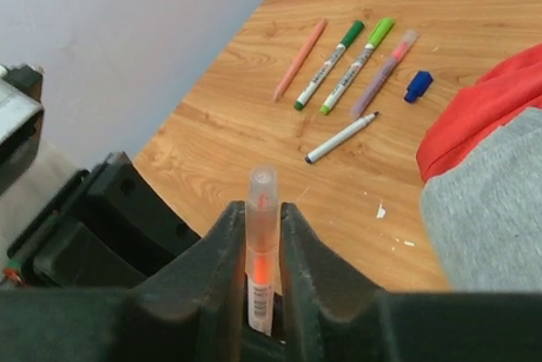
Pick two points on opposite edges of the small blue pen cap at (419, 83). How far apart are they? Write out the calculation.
Actual size: about 3.5 cm
Edges: (406, 101), (428, 72)
Size in the image = sqrt((428 - 406)^2 + (101 - 72)^2) = 36 px
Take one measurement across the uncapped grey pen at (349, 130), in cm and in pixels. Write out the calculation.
Actual size: about 8.5 cm
Edges: (306, 161), (375, 112)
Size in the image = sqrt((375 - 306)^2 + (161 - 112)^2) = 85 px
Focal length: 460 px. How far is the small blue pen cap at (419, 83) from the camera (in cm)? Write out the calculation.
Distance = focal length * actual size / size in the image = 460 * 3.5 / 36 = 44.7 cm
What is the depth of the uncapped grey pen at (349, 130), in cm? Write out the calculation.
Distance = focal length * actual size / size in the image = 460 * 8.5 / 85 = 46.0 cm
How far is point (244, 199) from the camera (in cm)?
51.0
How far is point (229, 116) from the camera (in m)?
0.645
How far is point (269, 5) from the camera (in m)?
0.798
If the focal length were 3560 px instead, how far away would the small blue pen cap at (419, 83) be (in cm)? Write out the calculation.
Distance = focal length * actual size / size in the image = 3560 * 3.5 / 36 = 346.1 cm
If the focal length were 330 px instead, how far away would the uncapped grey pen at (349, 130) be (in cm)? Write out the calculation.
Distance = focal length * actual size / size in the image = 330 * 8.5 / 85 = 33.0 cm
